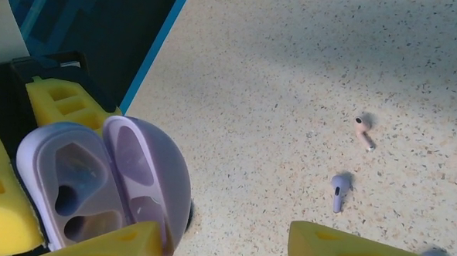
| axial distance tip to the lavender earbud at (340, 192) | 14.0 cm |
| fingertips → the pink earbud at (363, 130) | 22.2 cm |
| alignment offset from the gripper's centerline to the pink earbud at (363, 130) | right by 12.7 cm and down by 5.4 cm |
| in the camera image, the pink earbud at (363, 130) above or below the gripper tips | above |
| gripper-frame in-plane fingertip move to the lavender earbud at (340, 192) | right by 10.3 cm and down by 9.7 cm |
